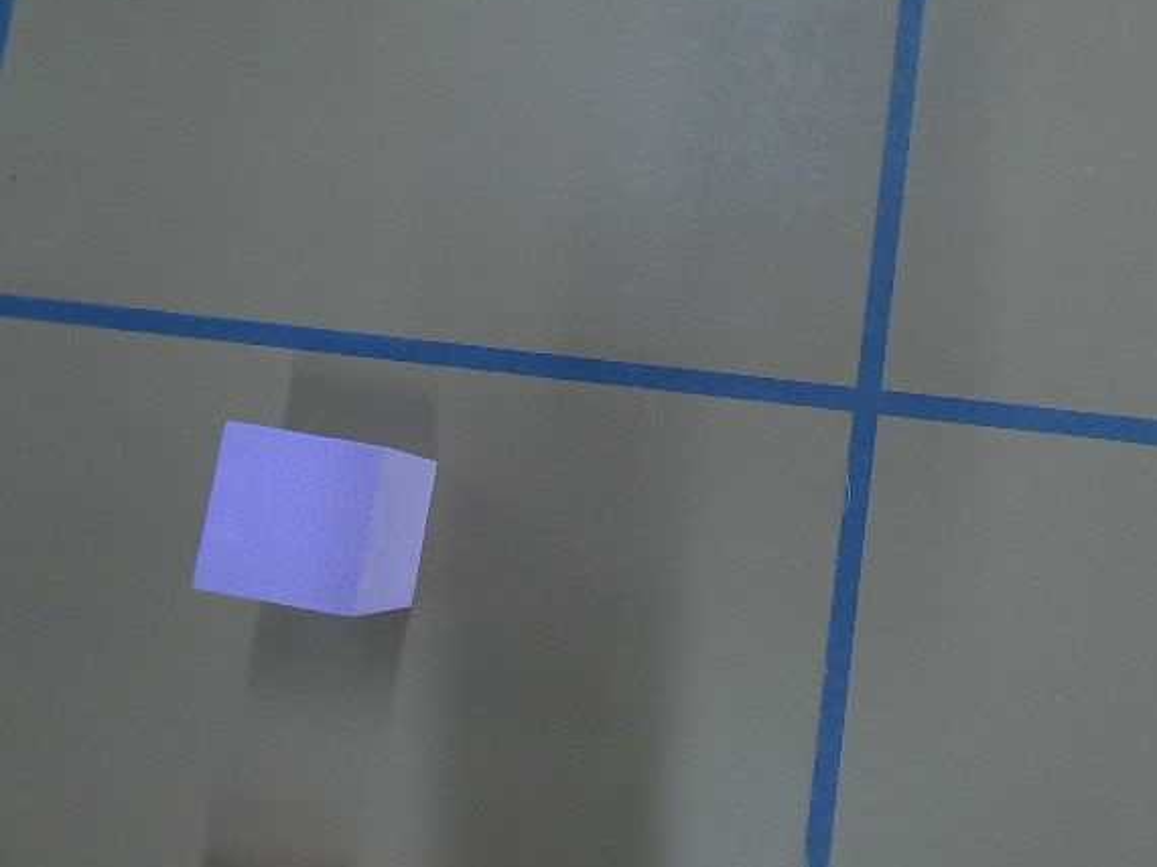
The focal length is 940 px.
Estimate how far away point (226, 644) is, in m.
0.390
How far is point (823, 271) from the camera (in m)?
0.385
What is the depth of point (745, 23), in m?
0.395
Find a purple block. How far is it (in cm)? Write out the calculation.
Pixel: (317, 518)
Endpoints: (209, 503), (421, 542)
Size in the image = sqrt((421 - 209)**2 + (542 - 503)**2) = 216 px
Real size ~ 8.0 cm
Depth = focal length * real size / size in the image = 940 * 8.0 / 216 = 34.8 cm
